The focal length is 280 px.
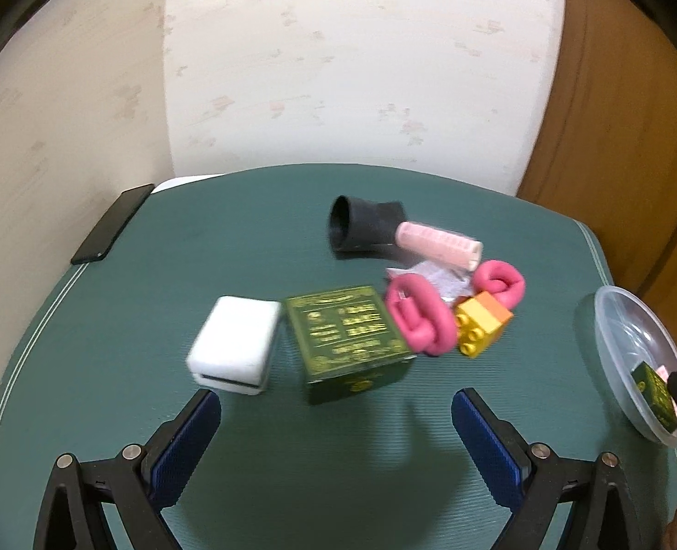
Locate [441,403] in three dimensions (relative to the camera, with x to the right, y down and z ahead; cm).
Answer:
(7.0, 8.5, 16.9)

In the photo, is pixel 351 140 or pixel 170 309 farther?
pixel 351 140

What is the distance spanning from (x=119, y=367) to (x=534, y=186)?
2.513 feet

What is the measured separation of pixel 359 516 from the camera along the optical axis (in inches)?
4.46

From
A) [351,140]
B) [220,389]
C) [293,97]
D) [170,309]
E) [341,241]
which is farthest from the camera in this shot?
[351,140]

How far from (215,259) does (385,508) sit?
24.8 cm

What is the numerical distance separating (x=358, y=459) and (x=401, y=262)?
0.574 ft

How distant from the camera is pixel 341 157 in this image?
55.1 cm

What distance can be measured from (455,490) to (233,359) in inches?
6.15

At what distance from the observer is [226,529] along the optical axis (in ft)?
0.323

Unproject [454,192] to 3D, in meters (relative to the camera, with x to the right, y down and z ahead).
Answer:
(0.144, -0.106, 0.326)

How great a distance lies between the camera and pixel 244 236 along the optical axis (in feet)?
0.906

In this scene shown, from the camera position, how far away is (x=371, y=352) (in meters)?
0.160

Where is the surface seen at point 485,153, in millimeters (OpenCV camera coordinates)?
(330, -287, 546)

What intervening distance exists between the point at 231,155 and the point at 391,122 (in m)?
0.327

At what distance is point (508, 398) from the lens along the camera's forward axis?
17.1cm

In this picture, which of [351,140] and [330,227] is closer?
[330,227]

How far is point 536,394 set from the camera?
173 millimetres

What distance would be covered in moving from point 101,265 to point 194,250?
0.420ft

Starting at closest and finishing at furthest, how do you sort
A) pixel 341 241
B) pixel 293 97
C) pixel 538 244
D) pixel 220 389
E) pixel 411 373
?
1. pixel 220 389
2. pixel 411 373
3. pixel 341 241
4. pixel 538 244
5. pixel 293 97

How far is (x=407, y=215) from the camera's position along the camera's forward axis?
0.294 m

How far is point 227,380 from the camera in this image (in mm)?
158

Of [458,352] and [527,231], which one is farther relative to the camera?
[527,231]
